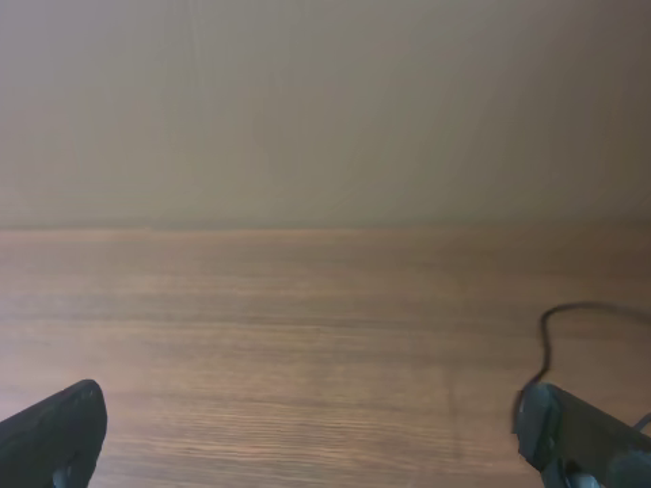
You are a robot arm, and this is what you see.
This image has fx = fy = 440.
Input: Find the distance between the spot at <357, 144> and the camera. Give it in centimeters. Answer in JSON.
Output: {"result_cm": 60.8}
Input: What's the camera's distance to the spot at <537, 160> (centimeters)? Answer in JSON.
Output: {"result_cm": 60.1}
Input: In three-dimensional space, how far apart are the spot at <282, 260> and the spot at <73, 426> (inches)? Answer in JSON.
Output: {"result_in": 18.8}
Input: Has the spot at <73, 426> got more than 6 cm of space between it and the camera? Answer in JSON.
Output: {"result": true}
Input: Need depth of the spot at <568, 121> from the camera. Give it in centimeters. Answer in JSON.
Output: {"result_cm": 57.6}
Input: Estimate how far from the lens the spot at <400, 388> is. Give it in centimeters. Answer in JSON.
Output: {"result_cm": 35.6}
